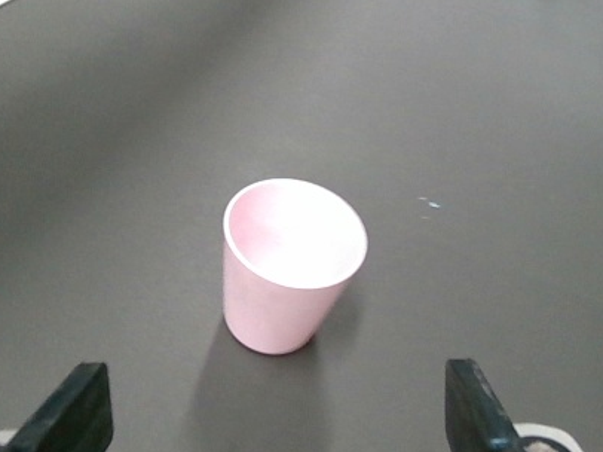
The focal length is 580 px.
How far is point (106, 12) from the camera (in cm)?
57.2
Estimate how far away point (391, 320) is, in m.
0.377
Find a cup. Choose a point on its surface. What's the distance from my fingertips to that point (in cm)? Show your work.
Where the fingertips would meet: pixel (280, 399), depth ≈ 16.4 cm
Cup: pixel (297, 241), depth ≈ 34.8 cm
Forward = object depth − fingertip depth = 34.8 − 16.4 = 18.4 cm
Right of the fingertips ≈ -0.1 cm
Down from the fingertips ≈ -2.6 cm
Total distance = √(forward² + right² + down²) = √(18.4² + (-0.1)² + (-2.6)²) = 18.6 cm
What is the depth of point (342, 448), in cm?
30.7
